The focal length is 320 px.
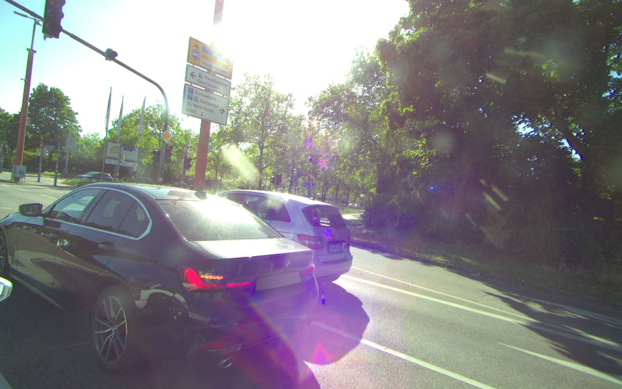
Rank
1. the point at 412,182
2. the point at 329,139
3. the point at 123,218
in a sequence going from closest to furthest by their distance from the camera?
1. the point at 123,218
2. the point at 412,182
3. the point at 329,139

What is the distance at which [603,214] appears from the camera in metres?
13.8

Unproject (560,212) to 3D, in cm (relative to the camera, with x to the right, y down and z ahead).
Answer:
(933, 35, 1201)

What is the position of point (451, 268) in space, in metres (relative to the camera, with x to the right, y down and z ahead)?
(4.58, 2.06, 10.53)

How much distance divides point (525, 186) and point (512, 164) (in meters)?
1.20

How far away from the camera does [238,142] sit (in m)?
33.5

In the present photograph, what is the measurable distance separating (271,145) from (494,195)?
79.6 ft

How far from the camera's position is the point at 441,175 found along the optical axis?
1309 centimetres

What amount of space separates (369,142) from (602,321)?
27.9 metres

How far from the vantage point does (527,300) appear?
7.25m

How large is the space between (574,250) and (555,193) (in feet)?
15.6

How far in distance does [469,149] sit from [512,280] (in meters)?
4.91

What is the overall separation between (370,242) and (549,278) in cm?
611

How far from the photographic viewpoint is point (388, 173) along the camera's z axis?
118ft

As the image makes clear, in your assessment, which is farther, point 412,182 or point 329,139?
point 329,139

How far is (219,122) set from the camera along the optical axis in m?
13.5

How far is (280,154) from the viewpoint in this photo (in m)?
32.8

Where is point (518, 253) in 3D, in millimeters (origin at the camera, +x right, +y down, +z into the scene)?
(7441, 1749, 11554)

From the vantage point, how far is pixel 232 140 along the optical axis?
1290 inches

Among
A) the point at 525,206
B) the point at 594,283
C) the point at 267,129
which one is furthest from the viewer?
the point at 267,129

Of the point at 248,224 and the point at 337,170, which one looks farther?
the point at 337,170

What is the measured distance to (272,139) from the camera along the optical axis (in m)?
35.5

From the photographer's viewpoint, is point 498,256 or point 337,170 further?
point 337,170
